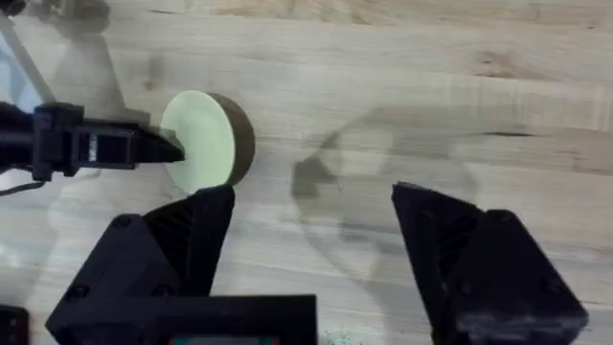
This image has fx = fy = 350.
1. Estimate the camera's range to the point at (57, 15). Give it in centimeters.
41
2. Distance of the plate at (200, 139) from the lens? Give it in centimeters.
39
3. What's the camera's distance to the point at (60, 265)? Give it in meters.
0.44
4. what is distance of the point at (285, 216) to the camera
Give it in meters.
0.40
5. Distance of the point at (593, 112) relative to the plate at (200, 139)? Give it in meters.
0.41
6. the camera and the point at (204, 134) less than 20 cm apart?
Nope.
